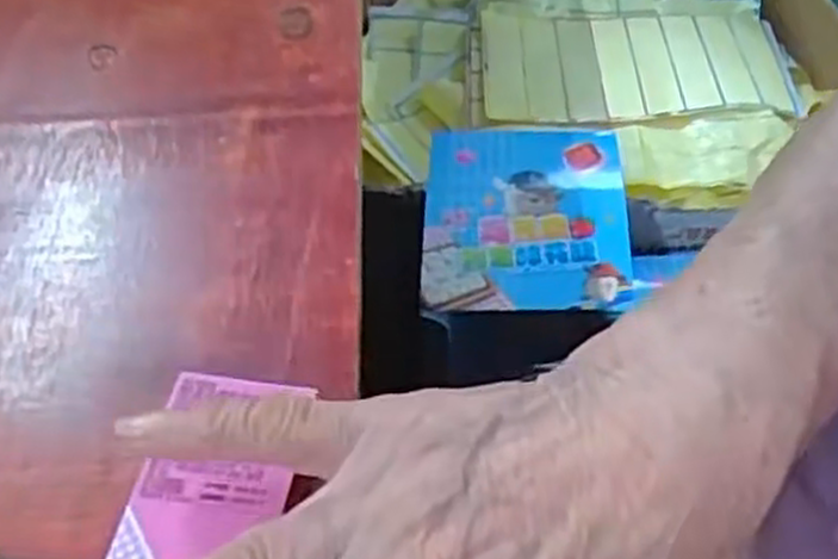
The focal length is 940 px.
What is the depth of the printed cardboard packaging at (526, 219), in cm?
67.6
